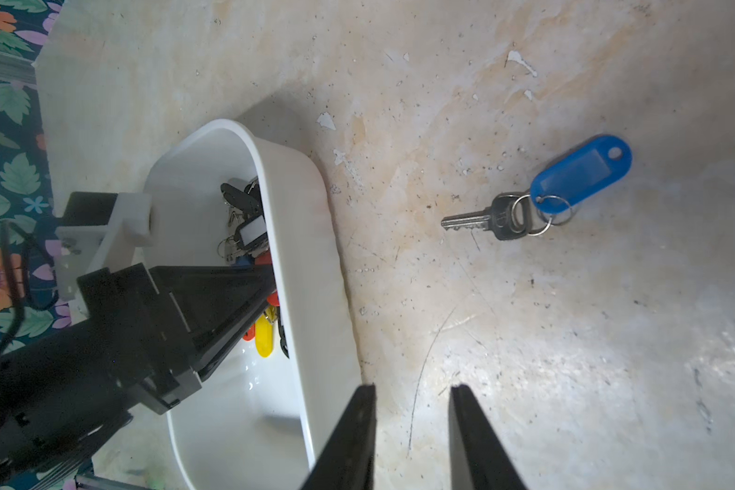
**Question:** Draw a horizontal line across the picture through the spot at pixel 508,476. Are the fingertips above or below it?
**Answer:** Above.

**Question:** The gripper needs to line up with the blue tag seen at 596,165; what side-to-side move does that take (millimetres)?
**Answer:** 94mm right.

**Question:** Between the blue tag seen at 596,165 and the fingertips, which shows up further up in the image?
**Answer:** The blue tag seen at 596,165.

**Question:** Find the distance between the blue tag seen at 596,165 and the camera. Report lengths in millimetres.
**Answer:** 153mm.

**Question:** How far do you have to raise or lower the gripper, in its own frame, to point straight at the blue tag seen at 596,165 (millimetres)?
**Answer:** 44mm up.

